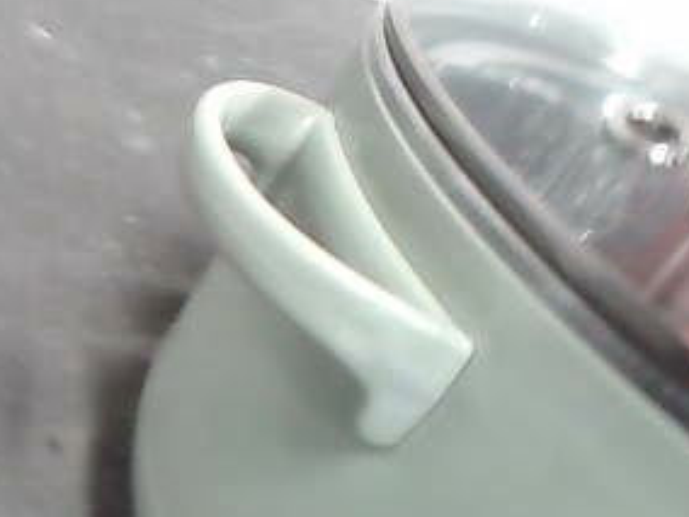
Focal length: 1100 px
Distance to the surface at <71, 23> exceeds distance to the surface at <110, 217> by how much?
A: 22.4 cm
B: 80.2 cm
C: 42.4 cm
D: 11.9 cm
D: 11.9 cm
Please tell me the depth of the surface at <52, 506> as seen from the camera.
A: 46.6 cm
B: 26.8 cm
B: 26.8 cm
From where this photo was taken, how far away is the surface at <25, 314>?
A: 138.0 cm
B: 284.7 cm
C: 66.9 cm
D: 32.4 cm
D: 32.4 cm
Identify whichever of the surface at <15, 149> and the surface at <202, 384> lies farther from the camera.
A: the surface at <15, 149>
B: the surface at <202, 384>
A: the surface at <15, 149>
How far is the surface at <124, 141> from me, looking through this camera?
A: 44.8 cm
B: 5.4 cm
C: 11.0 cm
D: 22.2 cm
A: 44.8 cm
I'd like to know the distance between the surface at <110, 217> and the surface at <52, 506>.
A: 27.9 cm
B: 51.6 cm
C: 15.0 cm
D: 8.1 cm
C: 15.0 cm
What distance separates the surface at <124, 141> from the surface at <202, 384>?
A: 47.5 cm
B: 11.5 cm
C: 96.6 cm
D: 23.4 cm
D: 23.4 cm
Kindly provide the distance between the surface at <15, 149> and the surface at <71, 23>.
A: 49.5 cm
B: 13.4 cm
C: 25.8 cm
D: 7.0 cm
B: 13.4 cm
